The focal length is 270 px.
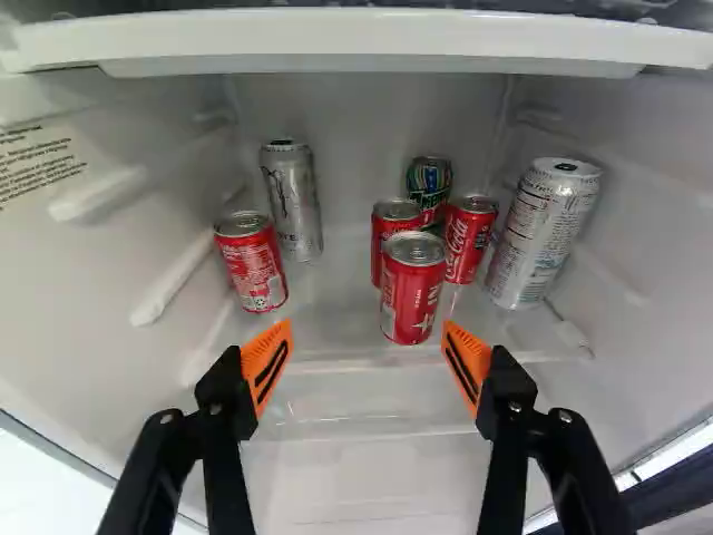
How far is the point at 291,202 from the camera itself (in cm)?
32.6

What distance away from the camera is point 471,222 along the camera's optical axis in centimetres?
29.7

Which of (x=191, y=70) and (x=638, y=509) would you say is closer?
(x=191, y=70)

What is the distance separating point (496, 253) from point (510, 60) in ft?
0.671

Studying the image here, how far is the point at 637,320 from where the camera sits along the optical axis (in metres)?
0.219

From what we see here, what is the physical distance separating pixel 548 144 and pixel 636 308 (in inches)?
7.86

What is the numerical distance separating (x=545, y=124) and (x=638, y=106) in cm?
11.3

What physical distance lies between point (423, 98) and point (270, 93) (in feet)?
0.663

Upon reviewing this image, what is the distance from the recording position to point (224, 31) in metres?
0.112

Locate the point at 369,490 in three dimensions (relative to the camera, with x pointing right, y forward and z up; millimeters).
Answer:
(4, 475, -381)

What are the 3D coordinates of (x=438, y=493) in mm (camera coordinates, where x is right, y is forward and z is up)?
(128, 473, -385)

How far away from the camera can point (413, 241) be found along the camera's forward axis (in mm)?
240

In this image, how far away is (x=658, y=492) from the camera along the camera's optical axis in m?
0.208

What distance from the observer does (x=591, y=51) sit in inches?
4.85

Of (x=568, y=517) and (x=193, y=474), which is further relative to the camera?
(x=193, y=474)

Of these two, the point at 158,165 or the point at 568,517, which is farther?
the point at 158,165

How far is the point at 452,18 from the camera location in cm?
11.3

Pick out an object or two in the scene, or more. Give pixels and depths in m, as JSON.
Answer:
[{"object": "silver can", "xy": [291, 202], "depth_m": 0.326}]
